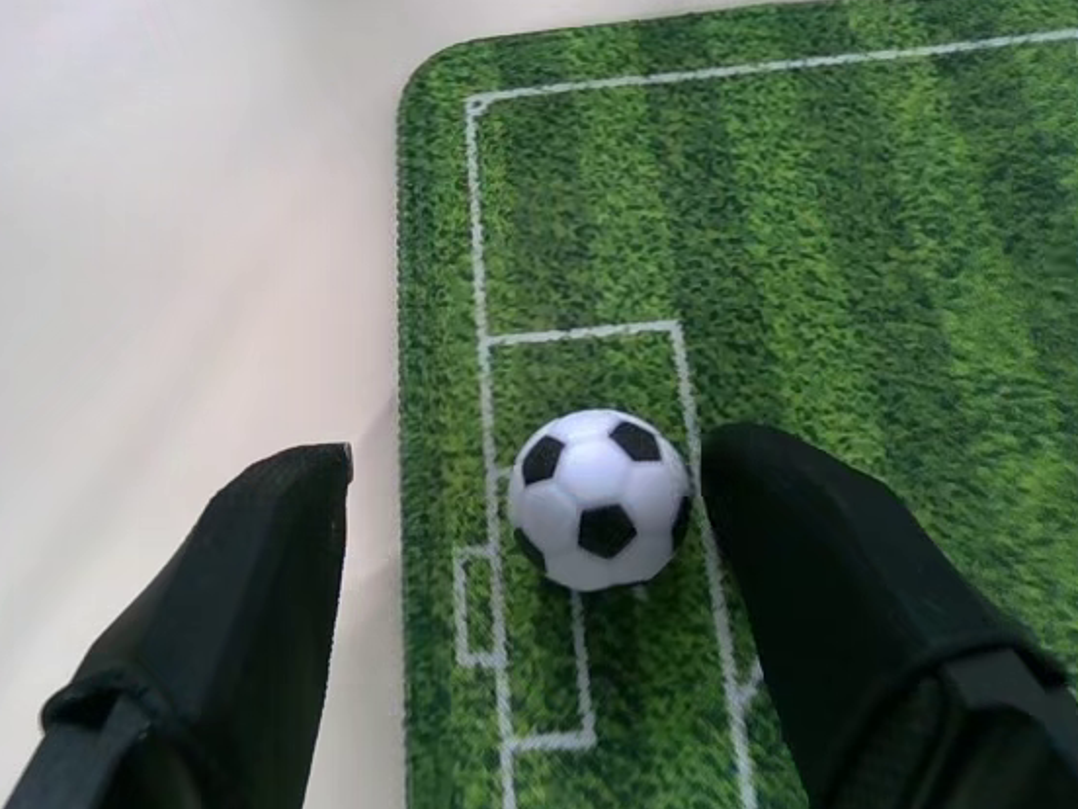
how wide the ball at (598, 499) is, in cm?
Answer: 2.1 centimeters
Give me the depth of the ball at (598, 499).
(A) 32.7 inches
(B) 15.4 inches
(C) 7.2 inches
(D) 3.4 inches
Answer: D
